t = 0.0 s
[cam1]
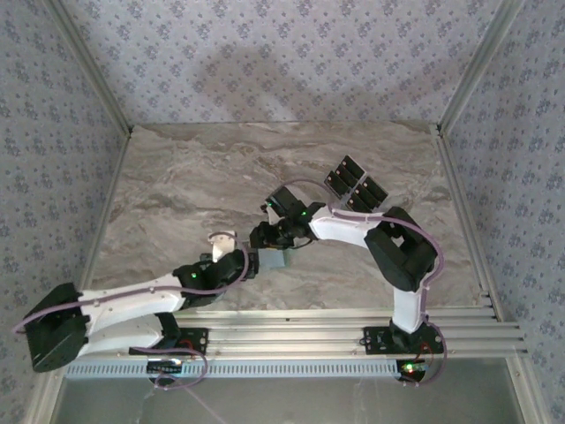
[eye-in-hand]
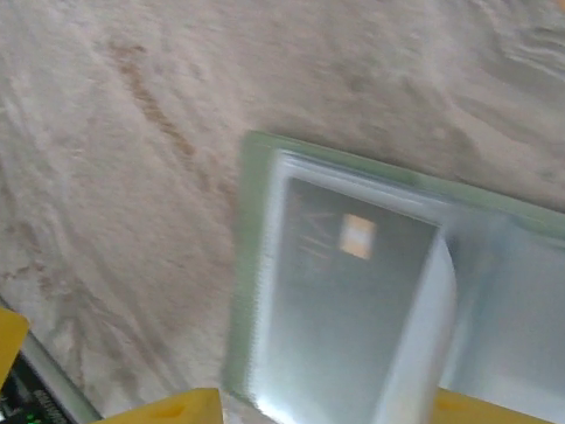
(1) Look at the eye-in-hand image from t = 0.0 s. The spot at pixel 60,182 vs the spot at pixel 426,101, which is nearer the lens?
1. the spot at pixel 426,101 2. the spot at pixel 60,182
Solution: 1
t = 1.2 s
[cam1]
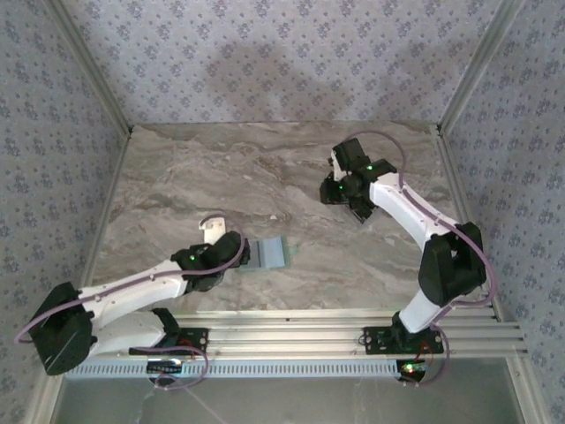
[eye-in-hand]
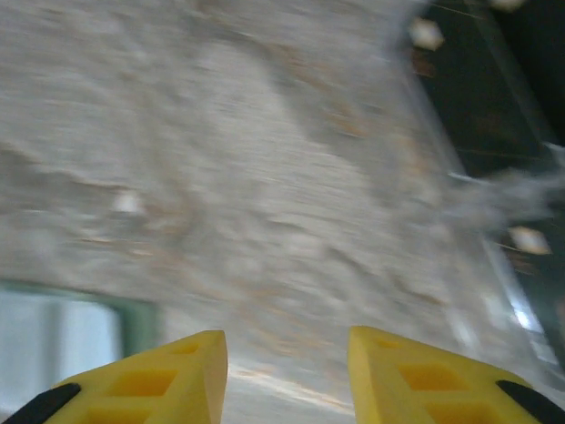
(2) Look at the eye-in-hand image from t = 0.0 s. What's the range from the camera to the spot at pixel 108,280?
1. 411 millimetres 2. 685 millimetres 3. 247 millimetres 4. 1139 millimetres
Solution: 3
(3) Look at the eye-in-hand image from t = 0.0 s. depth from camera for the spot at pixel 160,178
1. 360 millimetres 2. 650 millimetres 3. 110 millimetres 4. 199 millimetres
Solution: 4
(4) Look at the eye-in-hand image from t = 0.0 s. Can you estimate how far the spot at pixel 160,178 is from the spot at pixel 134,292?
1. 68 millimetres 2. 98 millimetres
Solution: 1
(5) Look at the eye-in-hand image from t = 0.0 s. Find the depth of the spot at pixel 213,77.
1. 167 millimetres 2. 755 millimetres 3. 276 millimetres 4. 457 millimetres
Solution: 1
